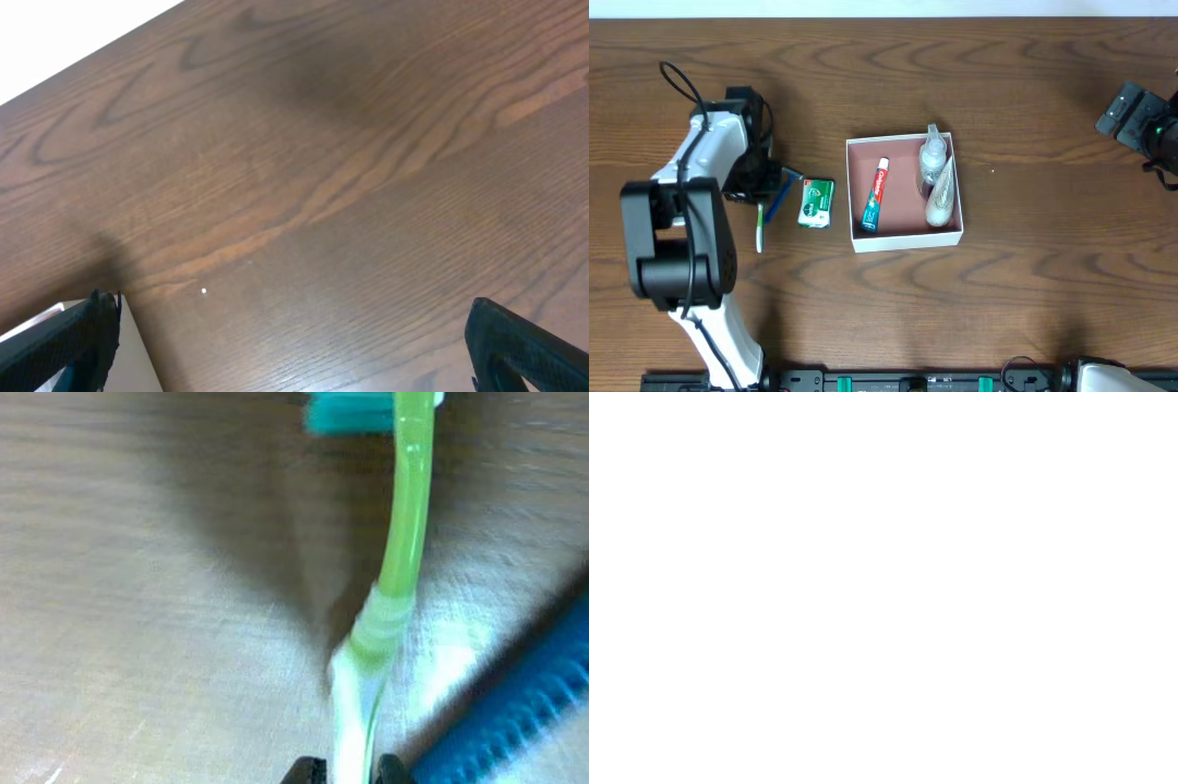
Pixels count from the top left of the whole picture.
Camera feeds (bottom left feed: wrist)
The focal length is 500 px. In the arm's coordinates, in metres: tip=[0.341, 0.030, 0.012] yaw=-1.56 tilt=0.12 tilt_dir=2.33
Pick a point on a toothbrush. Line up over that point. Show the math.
Toothbrush: pixel (397, 526)
Spot straight below the gripper: (340, 711)
Error right in the picture ~ 0.008 m
Error up in the picture ~ 0.045 m
Picture right, in the arm's axes = (cos(yaw), sin(yaw)) = (cos(-1.56), sin(-1.56)) = (0.011, -1.000)
Picture up, in the arm's axes = (-sin(yaw), cos(yaw)) = (1.000, 0.011)
Move = error right * picture right + error up * picture up = 0.008 * (0.011, -1.000) + 0.045 * (1.000, 0.011) = (0.045, -0.008) m
Target = tip + move = (0.341, 0.030) + (0.045, -0.008) = (0.386, 0.022) m
Length of the move = sqrt(0.045**2 + (-0.008)**2) = 0.046 m
Lined up to begin with (within 0.02 m)? 0.046 >= 0.02, so no
